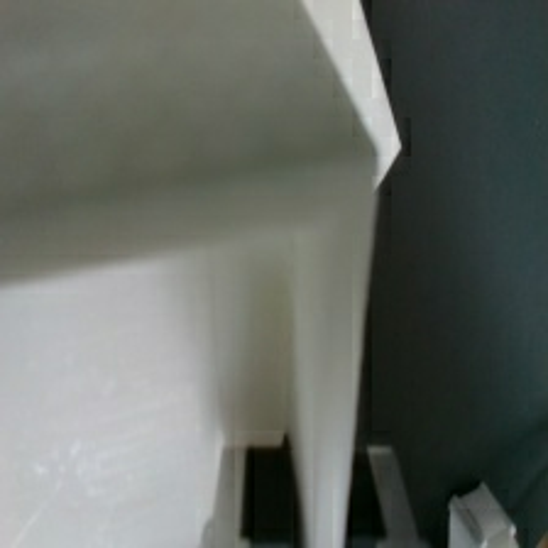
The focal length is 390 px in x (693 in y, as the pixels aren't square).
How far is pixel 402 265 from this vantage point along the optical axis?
254 millimetres

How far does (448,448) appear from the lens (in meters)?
0.347

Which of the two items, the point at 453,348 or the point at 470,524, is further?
the point at 470,524

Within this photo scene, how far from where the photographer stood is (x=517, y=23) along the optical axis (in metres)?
0.228

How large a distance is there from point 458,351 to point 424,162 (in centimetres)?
11.7

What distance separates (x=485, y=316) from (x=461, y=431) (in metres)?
0.072

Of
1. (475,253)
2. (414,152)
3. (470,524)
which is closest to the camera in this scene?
(414,152)

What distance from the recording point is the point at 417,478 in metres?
0.341

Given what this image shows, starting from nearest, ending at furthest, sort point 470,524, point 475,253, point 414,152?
1. point 414,152
2. point 475,253
3. point 470,524

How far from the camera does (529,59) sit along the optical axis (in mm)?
241

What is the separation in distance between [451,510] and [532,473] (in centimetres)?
12.7

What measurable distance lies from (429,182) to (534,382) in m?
0.222

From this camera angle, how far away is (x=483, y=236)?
0.276 metres

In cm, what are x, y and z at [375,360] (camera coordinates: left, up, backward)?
(-6.9, -3.6, -27.2)

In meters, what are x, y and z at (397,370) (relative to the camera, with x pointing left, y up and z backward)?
(-0.088, -0.042, -0.286)

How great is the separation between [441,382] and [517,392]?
10.8cm

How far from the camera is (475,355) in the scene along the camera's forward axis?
319 millimetres

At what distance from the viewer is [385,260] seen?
0.808ft

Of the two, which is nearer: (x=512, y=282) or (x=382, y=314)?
(x=382, y=314)

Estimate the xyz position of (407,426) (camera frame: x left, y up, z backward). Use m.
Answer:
(-0.104, -0.071, -0.312)

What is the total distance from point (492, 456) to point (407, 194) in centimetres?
23.8

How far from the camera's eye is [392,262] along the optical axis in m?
0.250

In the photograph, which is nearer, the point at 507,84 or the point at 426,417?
the point at 507,84
